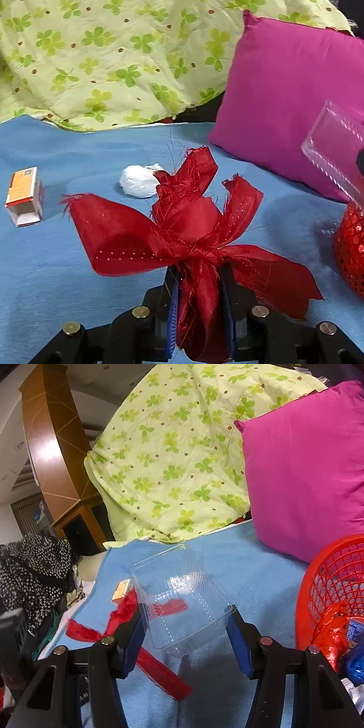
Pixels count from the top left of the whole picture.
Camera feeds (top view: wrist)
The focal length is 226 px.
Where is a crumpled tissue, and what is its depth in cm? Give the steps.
Pixel: (138, 182)
Endpoints: (134, 196), (144, 166)
Size in the image = √((144 - 134)² + (196 - 166)²) = 32 px
Actual size ≈ 4.9 cm
Depth = focal length · actual size / size in the image = 226 · 4.9 / 32 = 34.6 cm
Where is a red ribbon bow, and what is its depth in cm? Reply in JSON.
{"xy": [189, 224], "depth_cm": 11.5}
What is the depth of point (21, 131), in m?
0.425
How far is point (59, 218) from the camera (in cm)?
29.2
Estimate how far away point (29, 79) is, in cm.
51.6
